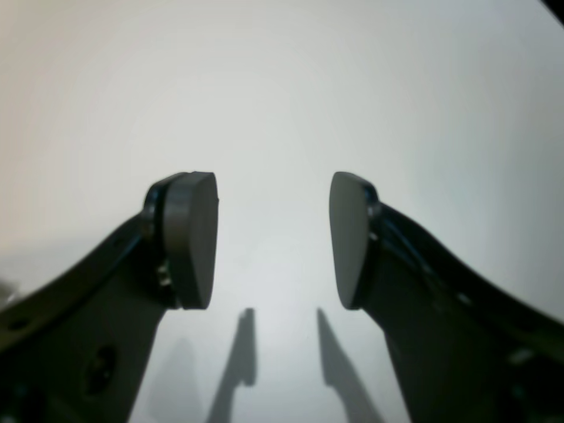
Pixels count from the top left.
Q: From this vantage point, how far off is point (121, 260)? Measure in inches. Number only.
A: 2.9
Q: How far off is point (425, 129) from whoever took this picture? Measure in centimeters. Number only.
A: 28.6
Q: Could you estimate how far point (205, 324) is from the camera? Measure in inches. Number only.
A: 8.5
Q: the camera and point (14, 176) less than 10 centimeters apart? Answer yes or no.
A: No
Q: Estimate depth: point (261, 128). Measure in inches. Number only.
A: 11.2
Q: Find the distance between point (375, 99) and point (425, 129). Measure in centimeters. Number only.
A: 5.4
